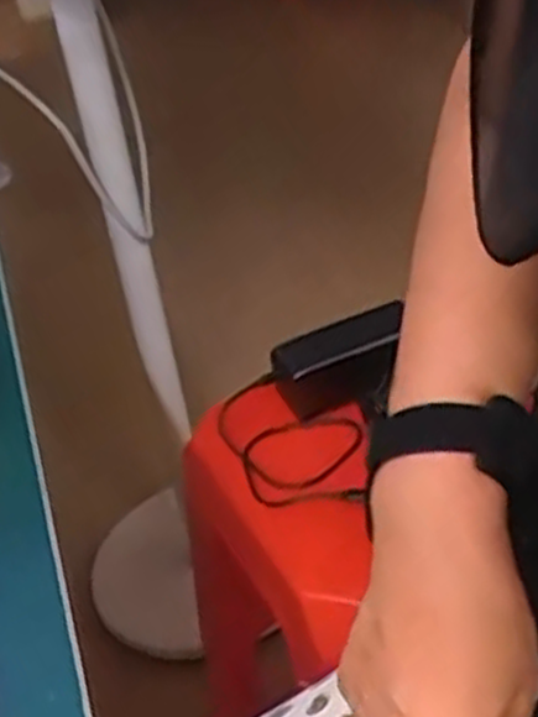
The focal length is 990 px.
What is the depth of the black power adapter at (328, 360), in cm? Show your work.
Edge pixels: (272, 374), (400, 327)
Real size ≈ 11.2 cm
Size in the image = √((400 - 272)² + (374 - 327)²) = 136 px
Depth = focal length · real size / size in the image = 990 · 11.2 / 136 = 81.5 cm
